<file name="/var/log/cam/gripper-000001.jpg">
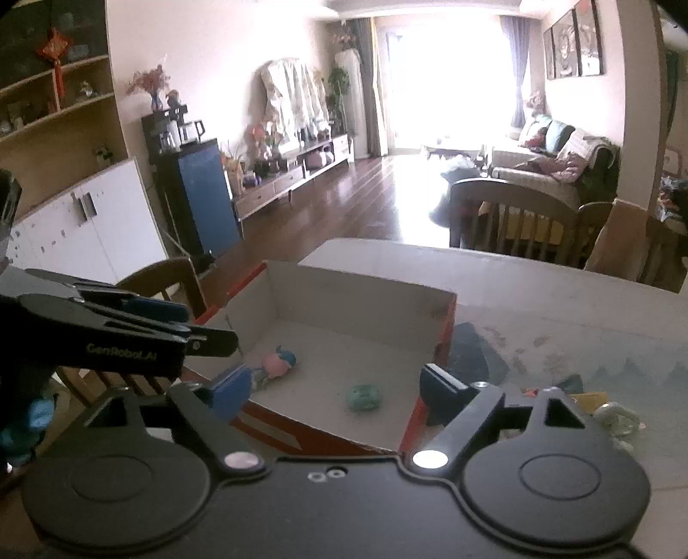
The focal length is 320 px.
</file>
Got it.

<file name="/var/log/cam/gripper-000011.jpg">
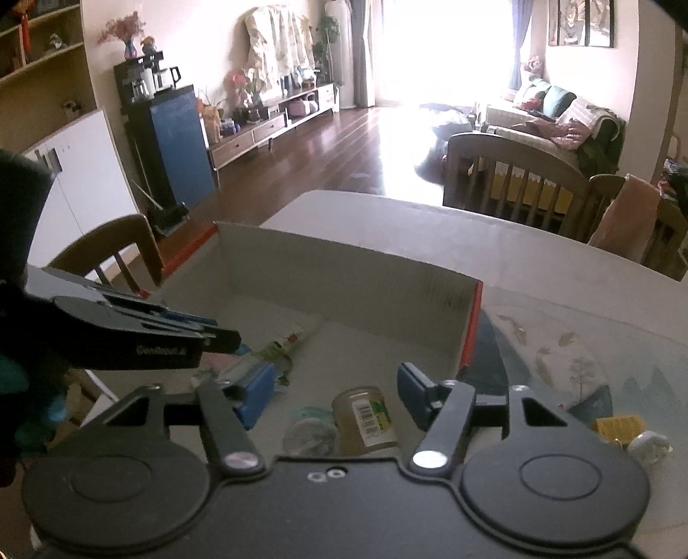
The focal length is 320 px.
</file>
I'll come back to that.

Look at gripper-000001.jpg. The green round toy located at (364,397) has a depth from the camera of 0.36 m.
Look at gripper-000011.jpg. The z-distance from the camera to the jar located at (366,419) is 0.23 m.
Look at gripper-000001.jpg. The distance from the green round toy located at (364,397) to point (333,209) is 2.87 m.
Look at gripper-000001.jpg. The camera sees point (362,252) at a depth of 0.68 m.
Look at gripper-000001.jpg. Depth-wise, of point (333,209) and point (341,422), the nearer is point (341,422).
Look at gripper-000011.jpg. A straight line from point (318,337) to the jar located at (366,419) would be 0.13 m long.
